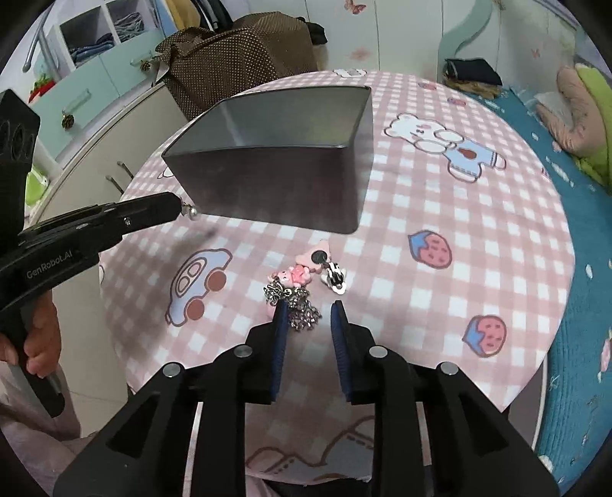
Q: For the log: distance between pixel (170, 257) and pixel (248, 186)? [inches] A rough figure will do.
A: 4 inches.
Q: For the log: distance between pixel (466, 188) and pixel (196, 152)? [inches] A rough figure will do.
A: 8 inches.
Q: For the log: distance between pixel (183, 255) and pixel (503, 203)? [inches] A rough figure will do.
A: 11 inches.
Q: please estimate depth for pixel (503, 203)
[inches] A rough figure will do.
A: 6 inches.
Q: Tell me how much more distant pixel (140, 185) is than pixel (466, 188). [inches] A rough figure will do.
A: 4 inches.
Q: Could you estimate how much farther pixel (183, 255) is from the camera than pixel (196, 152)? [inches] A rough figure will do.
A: 2 inches.
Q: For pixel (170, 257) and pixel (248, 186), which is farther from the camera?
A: Pixel (170, 257).
